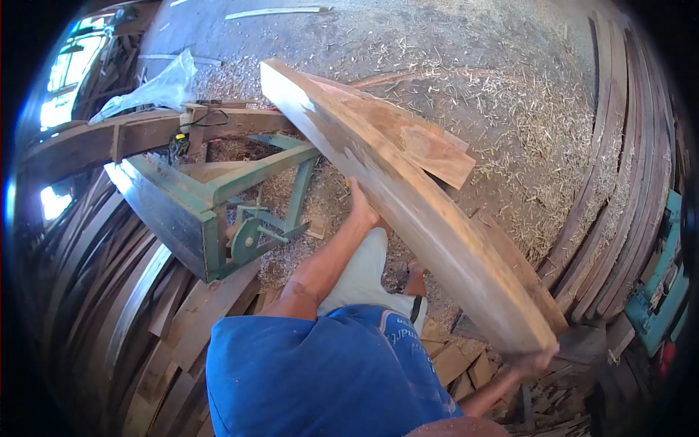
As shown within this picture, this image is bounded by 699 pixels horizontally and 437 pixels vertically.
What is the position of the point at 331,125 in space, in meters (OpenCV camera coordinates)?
(-0.062, -0.251, 0.522)

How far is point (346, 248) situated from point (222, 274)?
1.352ft

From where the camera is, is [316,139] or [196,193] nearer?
[196,193]

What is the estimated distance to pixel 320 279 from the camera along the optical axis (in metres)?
0.403

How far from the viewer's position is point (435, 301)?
1289 millimetres

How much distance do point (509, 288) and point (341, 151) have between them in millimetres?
501

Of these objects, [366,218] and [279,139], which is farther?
[279,139]

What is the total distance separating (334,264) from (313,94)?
1.484ft

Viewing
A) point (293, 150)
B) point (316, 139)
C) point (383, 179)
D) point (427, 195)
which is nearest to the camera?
point (427, 195)

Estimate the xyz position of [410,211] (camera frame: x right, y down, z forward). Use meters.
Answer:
(0.113, -0.028, 0.462)

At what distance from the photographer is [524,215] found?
93.4 cm

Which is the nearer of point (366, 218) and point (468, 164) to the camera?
point (366, 218)

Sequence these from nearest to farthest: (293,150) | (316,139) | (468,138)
(316,139), (293,150), (468,138)

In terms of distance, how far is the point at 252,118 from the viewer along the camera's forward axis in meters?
0.706

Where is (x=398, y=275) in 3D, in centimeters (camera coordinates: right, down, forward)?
(25.0, 30.2, 130.3)

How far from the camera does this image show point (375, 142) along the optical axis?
0.458 m

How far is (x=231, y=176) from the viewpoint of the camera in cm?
52.1

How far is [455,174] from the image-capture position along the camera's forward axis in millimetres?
807

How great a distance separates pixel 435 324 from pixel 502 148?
3.748ft

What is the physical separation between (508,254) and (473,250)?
2.418 feet

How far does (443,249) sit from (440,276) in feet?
0.289

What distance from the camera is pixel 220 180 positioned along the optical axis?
48.8 cm

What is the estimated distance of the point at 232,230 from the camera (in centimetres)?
56.1
